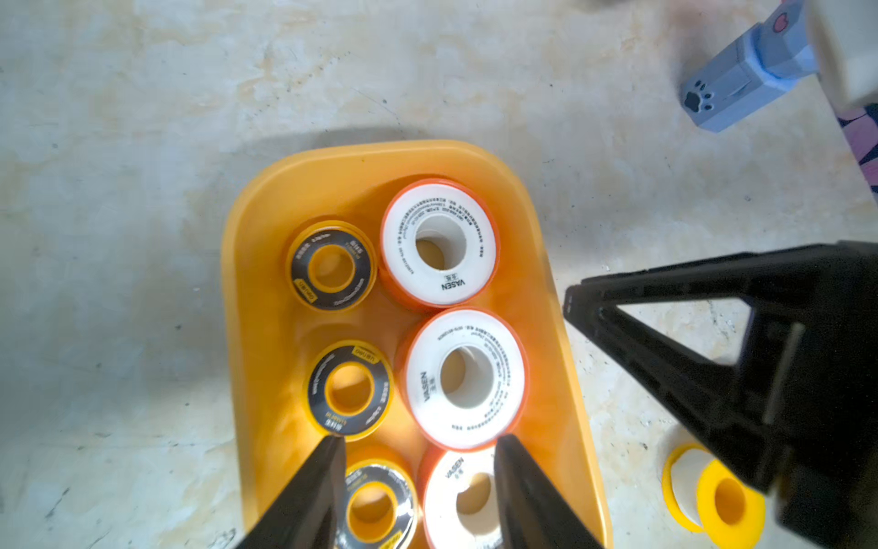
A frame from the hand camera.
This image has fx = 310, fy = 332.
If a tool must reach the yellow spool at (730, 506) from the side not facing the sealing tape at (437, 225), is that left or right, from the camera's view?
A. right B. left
A.
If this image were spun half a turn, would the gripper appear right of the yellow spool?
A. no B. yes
B.
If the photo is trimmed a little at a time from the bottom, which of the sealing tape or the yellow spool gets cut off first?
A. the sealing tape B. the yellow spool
B.
